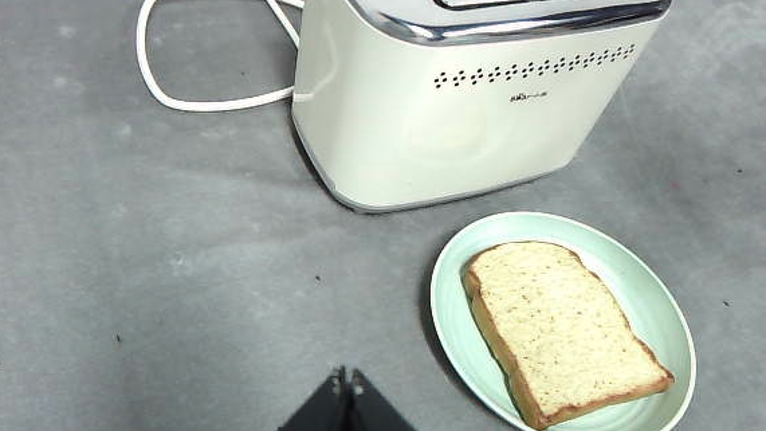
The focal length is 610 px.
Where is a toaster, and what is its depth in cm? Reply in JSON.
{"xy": [460, 67], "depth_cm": 37.9}
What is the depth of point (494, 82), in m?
0.401
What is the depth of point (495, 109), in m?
0.426
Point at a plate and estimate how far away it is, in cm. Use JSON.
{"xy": [629, 426], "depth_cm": 42.2}
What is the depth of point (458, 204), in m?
0.532
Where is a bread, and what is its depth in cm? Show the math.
Location: (553, 322)
Edges: (523, 242), (602, 406)
Size in pixels = √((602 - 523)² + (406 - 242)²) = 182 px
Physical size ≈ 13.7 cm
Depth = focal length · physical size / size in pixels = 610 · 13.7 / 182 = 45.9 cm
